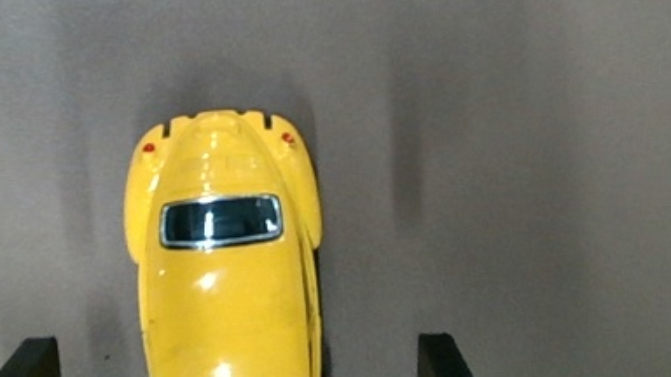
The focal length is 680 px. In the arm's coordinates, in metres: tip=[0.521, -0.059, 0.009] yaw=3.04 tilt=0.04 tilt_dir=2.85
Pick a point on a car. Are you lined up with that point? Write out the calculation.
Car: at (229, 329)
Where the gripper would land: (241, 349)
Error right in the picture ≈ -0.002 m
Error up in the picture ≈ 0.013 m
Picture right, in the arm's axes = (cos(yaw), sin(yaw)) = (cos(3.04), sin(3.04)) = (-0.995, 0.101)
Picture up, in the arm's axes = (-sin(yaw), cos(yaw)) = (-0.101, -0.995)
Move = error right × picture right + error up × picture up = -0.002 × (-0.995, 0.101) + 0.013 × (-0.101, -0.995) = (0.001, -0.013) m
New position = tip + move = (0.521, -0.059) + (0.001, -0.013) = (0.522, -0.072) m
Distance to move = √(0.001² + (-0.013)²) = 0.013 m
Lined up (within 0.02 m)? 0.013 < 0.02, so yes
